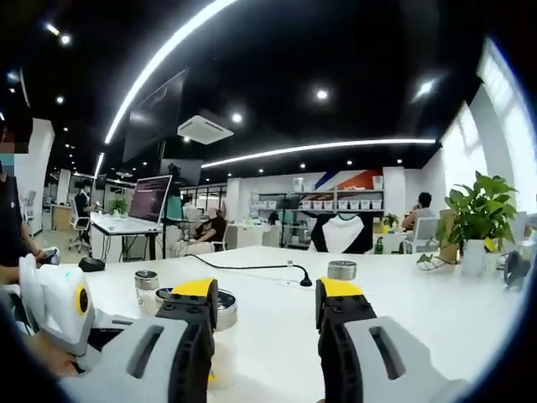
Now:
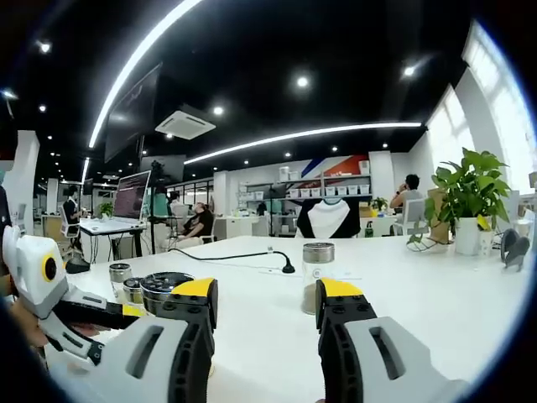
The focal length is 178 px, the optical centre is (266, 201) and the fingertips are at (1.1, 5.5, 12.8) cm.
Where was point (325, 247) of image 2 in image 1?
[349, 266]
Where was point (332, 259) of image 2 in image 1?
[354, 277]
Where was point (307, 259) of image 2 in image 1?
[331, 276]
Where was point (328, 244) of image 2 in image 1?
[351, 263]
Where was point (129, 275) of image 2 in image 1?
[156, 284]
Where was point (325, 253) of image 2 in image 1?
[348, 272]
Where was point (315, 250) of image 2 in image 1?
[339, 268]
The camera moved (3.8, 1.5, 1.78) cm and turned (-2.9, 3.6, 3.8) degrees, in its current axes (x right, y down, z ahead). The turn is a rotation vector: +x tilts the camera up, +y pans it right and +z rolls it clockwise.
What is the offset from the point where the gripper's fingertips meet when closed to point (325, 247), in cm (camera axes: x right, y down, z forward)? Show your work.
In image 1: (349, 266)
Lens distortion: too large to triangulate
Depth by eye: about 26.2 cm
Right of the camera: about 9.3 cm
Down from the camera: about 7.1 cm
Offset = (right, down, depth) - fingertips = (9.3, 7.1, 26.2) - (1.1, 5.5, 12.8) = (8.2, 1.6, 13.4) cm
Between the fingers? no
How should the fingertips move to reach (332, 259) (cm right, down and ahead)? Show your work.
In image 1: (354, 277)
Lens distortion: too large to triangulate
Depth by eye: about 26.3 cm
Right of the camera: about 10.7 cm
Down from the camera: about 9.4 cm
Offset = (right, down, depth) - fingertips = (10.7, 9.4, 26.3) - (1.1, 5.5, 12.8) = (9.6, 3.9, 13.5) cm
Between the fingers? no
